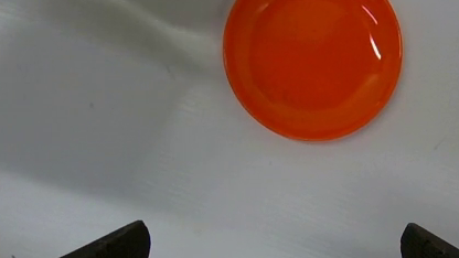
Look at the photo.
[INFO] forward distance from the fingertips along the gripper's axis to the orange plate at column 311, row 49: 0.239 meters
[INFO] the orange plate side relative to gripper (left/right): Right
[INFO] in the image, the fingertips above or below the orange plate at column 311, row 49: Below
